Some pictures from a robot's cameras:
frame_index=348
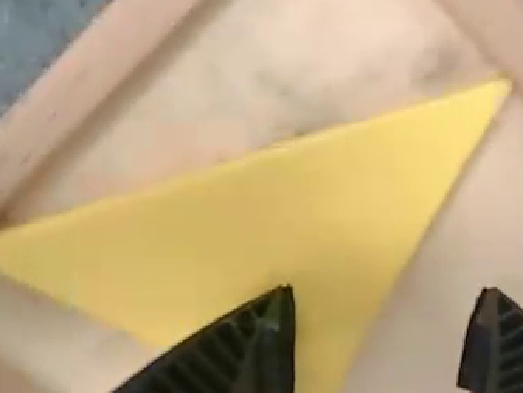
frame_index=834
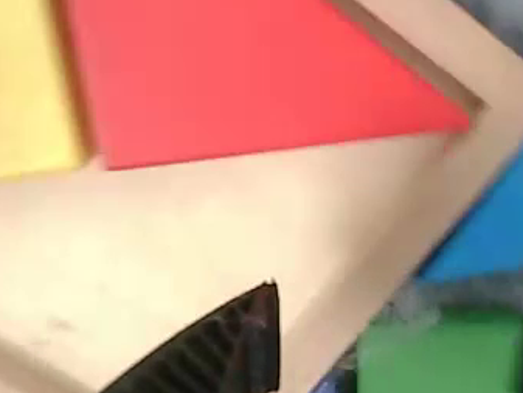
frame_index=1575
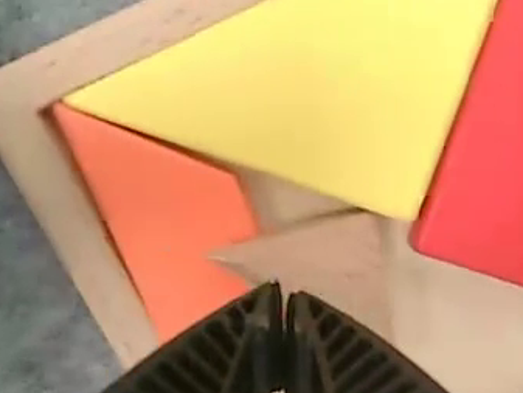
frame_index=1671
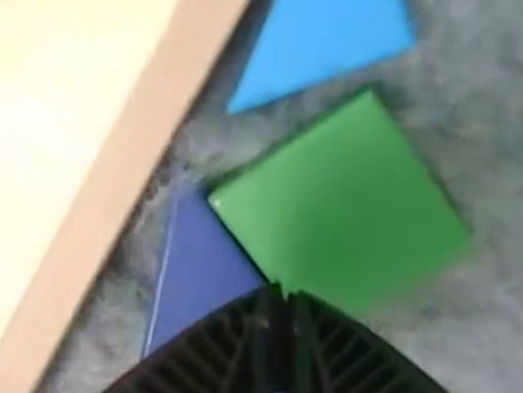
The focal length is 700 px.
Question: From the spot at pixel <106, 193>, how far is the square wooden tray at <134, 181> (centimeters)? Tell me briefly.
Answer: Looks like 0.6cm.

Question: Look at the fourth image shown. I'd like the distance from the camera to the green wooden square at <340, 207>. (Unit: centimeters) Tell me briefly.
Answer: 12.3cm, roughly.

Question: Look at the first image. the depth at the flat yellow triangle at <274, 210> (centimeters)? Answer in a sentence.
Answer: I'd estimate 12.2cm.

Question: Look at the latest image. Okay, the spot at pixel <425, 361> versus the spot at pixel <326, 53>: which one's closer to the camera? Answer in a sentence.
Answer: The spot at pixel <326, 53> is closer to the camera.

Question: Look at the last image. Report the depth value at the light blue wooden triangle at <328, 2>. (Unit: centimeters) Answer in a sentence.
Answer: It's roughly 11.0cm from the lens.

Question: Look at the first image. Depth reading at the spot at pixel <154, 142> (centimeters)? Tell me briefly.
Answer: 12.2cm or so.

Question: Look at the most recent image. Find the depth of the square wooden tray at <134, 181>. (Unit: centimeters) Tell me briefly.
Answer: Approximately 12.6cm.

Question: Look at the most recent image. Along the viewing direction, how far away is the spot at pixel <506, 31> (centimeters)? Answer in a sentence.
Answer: The spot at pixel <506, 31> sits about 11.6cm away.

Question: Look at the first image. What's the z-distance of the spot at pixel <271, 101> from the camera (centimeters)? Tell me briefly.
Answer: Roughly 12.0cm from the viewpoint.

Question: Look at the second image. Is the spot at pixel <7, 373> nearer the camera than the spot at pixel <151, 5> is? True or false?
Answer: False

